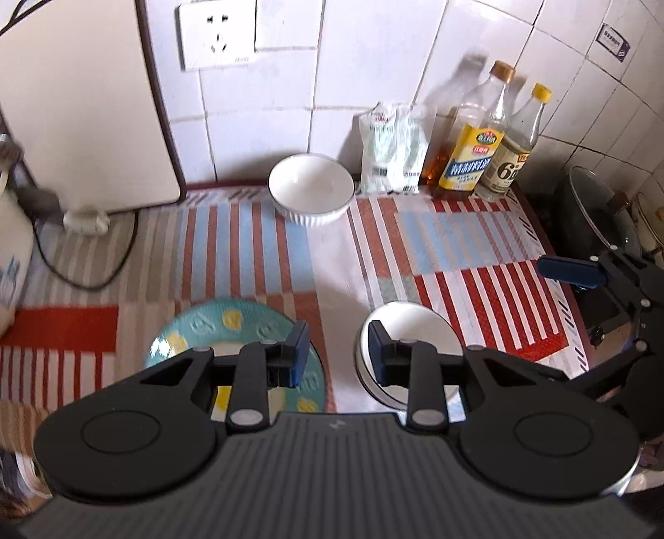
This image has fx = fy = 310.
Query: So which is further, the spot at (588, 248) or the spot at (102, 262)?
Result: The spot at (588, 248)
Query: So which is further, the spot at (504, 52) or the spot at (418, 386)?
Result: The spot at (504, 52)
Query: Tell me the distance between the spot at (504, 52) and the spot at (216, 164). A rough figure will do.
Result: About 476 mm
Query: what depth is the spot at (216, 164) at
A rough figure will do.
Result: About 447 mm
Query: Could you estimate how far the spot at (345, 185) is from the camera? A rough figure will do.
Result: About 432 mm
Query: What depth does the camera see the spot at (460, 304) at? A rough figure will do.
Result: About 411 mm
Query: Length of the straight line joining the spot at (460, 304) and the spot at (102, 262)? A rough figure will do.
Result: About 529 mm
